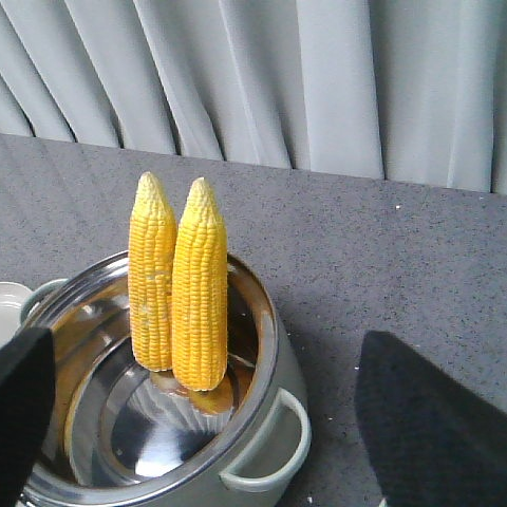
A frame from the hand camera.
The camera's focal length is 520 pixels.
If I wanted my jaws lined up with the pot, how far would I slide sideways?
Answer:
left: 65 millimetres
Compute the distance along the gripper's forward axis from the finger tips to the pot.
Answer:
272 millimetres
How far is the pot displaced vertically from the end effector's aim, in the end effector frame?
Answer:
down: 265 millimetres
